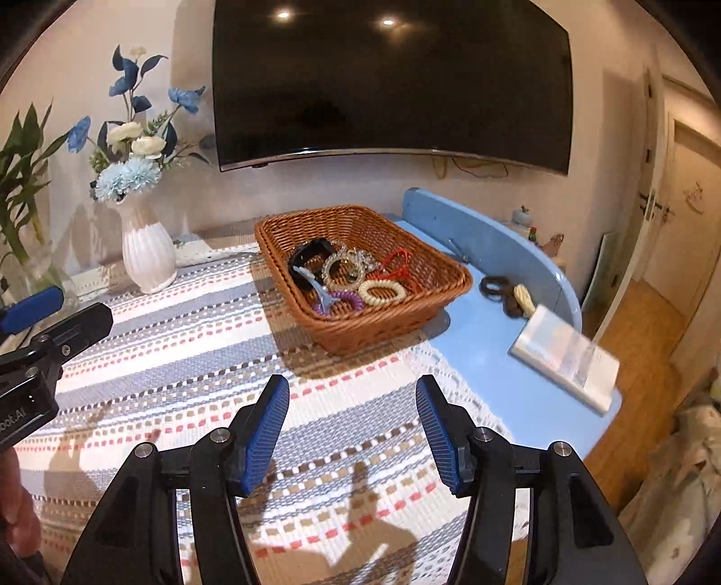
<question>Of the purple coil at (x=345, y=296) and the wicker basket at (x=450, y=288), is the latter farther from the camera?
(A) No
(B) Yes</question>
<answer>(A)</answer>
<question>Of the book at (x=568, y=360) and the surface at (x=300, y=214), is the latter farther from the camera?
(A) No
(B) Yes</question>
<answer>(B)</answer>
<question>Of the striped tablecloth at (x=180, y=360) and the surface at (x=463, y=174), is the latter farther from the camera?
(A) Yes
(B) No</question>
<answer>(A)</answer>
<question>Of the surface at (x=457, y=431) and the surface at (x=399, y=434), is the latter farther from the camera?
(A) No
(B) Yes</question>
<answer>(B)</answer>
